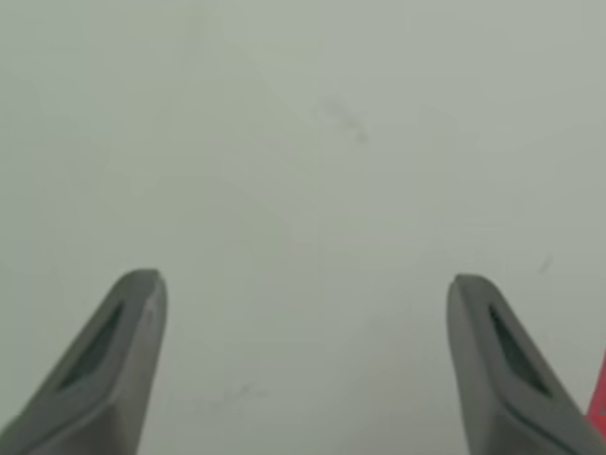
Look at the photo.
Prompt: What's the distance from my viewpoint to the surface at <355, 305>, in inches? Digits only.
Response: 20.4

Prompt: What's the distance from my viewpoint to the surface at <121, 432>, in inches? Digits only.
Response: 3.3

Prompt: What's the distance from my viewpoint to the surface at <331, 410>, in inches? Digits only.
Response: 21.5

